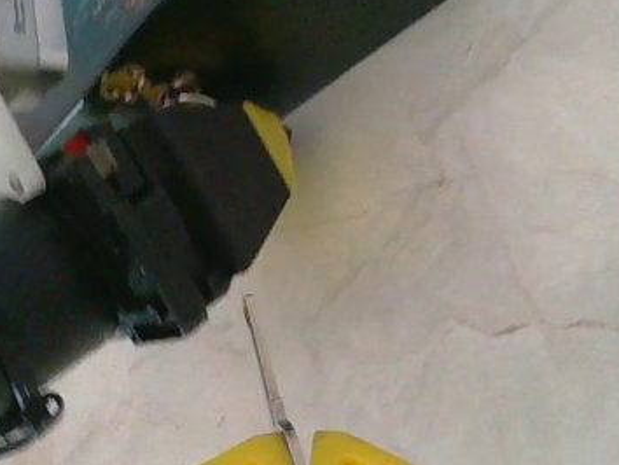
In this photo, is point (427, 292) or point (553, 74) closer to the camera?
point (553, 74)

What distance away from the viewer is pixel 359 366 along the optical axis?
0.254m

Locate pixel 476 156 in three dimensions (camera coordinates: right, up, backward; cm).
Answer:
(5.4, 2.5, -22.2)

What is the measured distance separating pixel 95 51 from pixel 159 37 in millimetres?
31

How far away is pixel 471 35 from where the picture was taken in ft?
0.745

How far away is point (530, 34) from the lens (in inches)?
8.29

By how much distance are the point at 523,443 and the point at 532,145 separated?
0.088m

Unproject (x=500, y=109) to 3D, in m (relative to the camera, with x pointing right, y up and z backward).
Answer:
(0.060, 0.039, -0.217)

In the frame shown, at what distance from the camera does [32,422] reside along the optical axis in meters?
0.195

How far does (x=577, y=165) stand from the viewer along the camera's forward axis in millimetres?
196

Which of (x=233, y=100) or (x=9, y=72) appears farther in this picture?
(x=233, y=100)

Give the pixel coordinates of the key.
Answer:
(264, 357)

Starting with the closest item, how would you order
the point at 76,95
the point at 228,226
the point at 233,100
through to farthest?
the point at 228,226 → the point at 76,95 → the point at 233,100

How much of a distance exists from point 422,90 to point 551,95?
0.050 meters

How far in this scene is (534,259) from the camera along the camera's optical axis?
0.670 feet

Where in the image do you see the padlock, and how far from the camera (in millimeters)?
(154, 84), 242 millimeters

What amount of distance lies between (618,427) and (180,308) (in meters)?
0.121

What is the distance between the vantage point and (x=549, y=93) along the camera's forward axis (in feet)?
0.669

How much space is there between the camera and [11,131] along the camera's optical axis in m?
0.198
